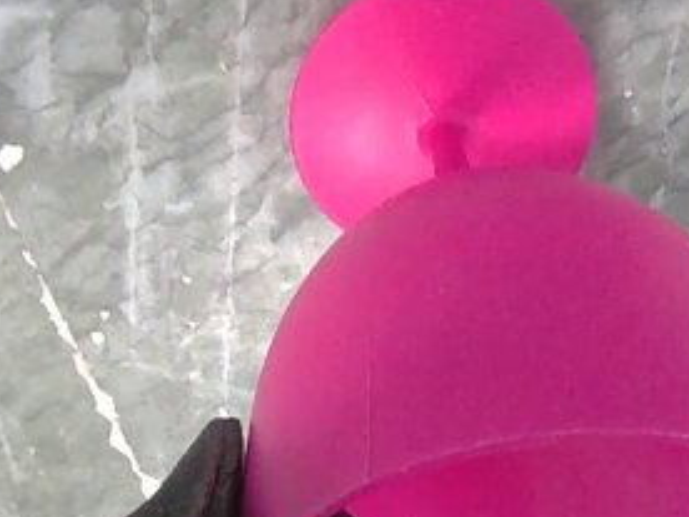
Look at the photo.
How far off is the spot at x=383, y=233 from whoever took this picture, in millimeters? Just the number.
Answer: 131
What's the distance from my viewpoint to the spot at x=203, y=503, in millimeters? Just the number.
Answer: 104
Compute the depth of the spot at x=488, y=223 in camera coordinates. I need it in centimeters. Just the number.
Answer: 12.1
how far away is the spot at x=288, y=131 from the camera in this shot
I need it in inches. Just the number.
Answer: 10.4
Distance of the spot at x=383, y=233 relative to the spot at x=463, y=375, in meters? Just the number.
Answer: 0.039
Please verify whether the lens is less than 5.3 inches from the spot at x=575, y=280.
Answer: Yes.
